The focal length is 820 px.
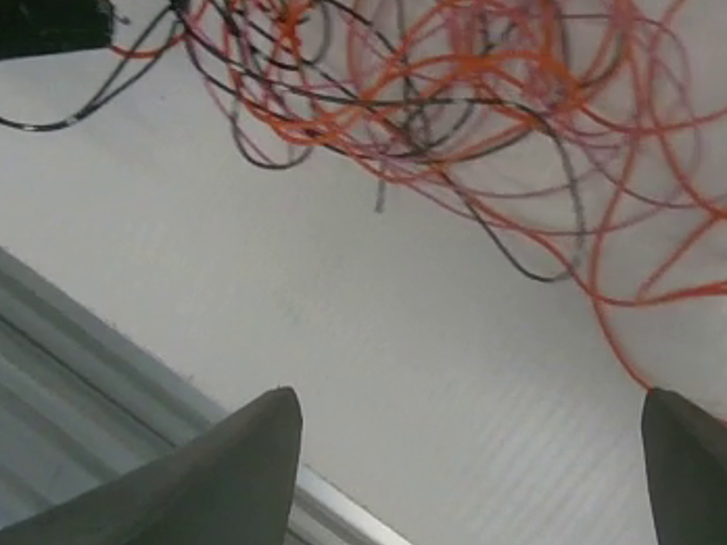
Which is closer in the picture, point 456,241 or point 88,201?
point 456,241

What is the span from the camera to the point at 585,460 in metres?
0.269

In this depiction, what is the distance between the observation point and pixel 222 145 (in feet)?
1.007

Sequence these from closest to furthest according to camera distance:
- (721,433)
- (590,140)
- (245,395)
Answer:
(721,433)
(590,140)
(245,395)

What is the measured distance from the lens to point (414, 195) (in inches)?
11.14

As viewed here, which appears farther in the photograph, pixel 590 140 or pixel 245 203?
pixel 245 203

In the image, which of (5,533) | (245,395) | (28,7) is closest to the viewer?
(5,533)

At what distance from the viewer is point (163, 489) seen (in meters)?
0.100

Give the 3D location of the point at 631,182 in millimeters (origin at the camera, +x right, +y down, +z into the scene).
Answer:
(87, -29, 257)

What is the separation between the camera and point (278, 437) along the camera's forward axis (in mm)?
138

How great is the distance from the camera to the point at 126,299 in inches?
12.86

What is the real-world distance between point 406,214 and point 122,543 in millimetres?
210

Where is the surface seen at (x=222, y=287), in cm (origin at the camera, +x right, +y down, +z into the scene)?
(-5.1, 0.6, 31.2)

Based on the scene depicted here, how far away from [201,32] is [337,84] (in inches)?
2.18

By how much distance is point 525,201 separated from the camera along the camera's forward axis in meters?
0.270

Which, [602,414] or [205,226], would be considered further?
[205,226]

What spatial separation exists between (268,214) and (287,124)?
0.107 ft

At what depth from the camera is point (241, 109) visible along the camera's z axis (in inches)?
11.96

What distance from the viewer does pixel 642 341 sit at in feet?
0.850

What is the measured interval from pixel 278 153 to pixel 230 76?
1.30 inches

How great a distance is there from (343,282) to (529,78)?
0.095 meters

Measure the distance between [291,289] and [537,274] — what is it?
0.296 ft

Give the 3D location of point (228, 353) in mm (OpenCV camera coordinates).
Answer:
(-50, 31, 313)
